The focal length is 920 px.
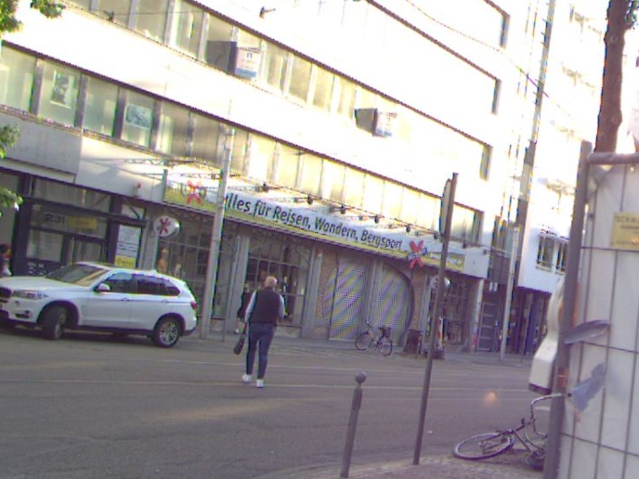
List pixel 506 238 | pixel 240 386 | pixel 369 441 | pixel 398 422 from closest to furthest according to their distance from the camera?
pixel 369 441, pixel 398 422, pixel 240 386, pixel 506 238

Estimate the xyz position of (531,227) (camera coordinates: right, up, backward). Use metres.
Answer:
(11.05, 0.71, -47.57)

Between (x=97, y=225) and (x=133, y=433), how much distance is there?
17.8 meters

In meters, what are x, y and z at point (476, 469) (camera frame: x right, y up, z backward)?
(1.62, -2.32, -9.42)

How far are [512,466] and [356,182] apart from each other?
103ft

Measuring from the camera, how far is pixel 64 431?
9360mm

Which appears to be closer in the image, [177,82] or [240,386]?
[240,386]

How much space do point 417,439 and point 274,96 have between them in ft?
74.6

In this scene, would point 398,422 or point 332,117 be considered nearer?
point 398,422

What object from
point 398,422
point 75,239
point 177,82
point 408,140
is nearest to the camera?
point 398,422

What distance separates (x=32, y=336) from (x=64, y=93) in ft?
26.5

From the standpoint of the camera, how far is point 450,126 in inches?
1616

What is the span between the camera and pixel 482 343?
156 ft

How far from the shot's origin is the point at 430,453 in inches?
412

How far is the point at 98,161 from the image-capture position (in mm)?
28244

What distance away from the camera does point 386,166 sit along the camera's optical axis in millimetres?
37847

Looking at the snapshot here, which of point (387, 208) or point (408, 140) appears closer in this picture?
point (387, 208)

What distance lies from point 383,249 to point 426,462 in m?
28.4

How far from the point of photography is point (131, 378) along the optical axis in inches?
585

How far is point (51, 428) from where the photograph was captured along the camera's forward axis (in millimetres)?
9459

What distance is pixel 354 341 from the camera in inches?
1505

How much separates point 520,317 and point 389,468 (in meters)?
42.4

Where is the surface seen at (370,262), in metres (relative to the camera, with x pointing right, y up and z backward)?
(2.13, -0.90, -38.60)
